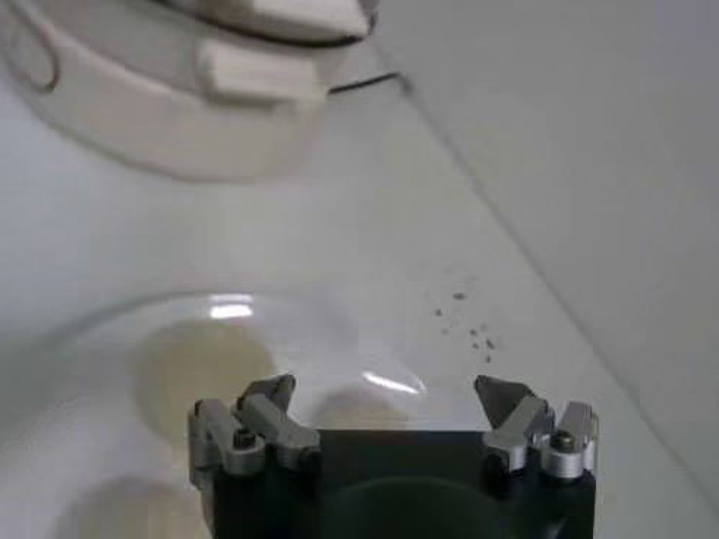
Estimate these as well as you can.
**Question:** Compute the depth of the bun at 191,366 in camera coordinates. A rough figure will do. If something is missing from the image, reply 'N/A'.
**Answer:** 31 cm.

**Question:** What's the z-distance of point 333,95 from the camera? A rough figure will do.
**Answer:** 61 cm.

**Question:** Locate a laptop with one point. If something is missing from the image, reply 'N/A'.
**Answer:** N/A

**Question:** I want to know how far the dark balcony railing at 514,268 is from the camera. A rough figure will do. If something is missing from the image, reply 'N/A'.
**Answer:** N/A

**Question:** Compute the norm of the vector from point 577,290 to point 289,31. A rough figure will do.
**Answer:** 42 cm.

